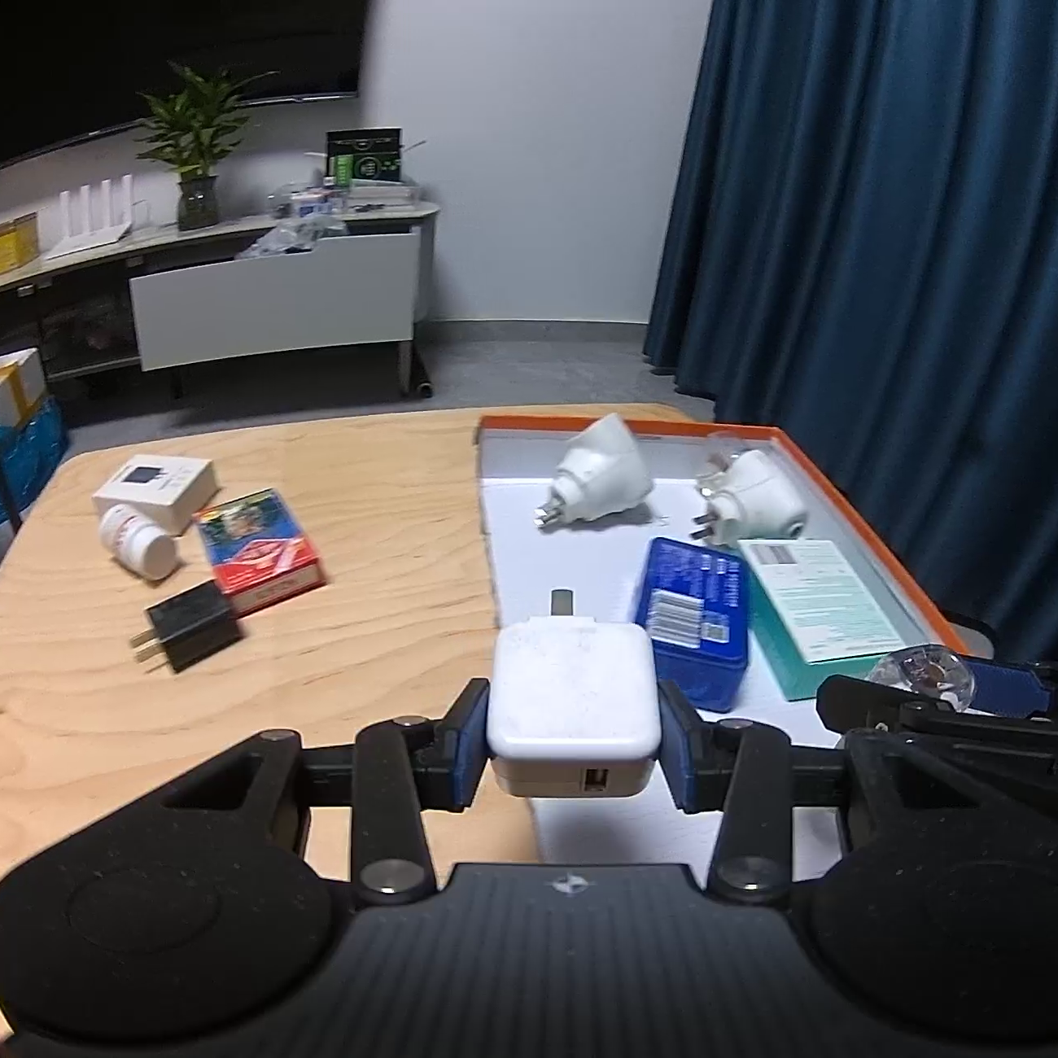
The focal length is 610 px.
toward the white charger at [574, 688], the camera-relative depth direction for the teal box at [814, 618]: closer
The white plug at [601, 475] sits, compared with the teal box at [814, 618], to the left in the photo.
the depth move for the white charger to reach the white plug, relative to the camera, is farther
